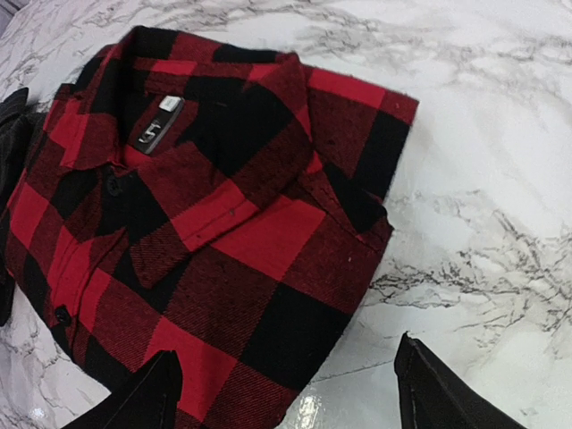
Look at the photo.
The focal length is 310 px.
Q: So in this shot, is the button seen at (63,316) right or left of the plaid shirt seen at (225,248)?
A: Left.
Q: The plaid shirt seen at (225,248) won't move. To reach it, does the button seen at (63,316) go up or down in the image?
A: Up.
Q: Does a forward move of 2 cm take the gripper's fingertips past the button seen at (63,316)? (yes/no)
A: No.
